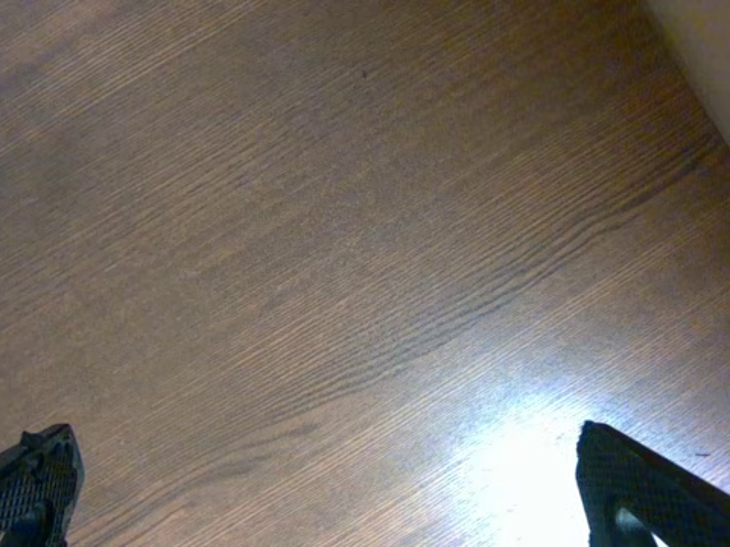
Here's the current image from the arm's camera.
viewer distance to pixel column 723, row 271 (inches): 15
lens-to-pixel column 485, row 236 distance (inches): 14
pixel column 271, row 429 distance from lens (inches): 13
